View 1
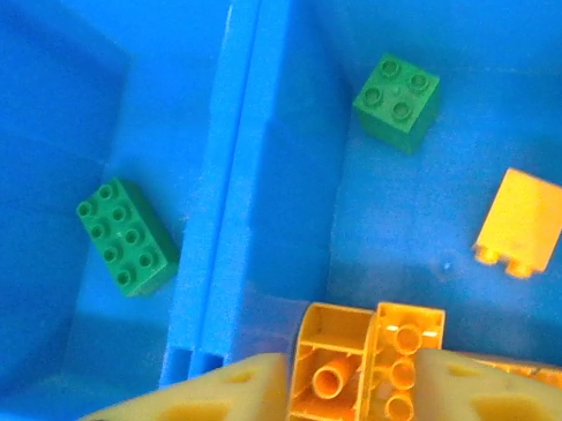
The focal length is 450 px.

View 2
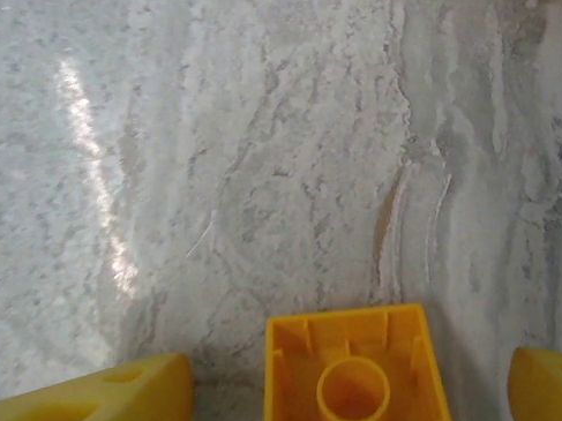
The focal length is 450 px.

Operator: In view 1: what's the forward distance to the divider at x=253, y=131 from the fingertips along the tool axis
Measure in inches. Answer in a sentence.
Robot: Along the tool axis, the divider at x=253, y=131 sits beyond the tool tip by 3.0 inches.
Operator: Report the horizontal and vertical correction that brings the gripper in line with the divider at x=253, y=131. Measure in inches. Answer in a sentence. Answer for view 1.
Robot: Getting the TCP in line with the divider at x=253, y=131 takes 1.3 inches to the left and 1.1 inches up.
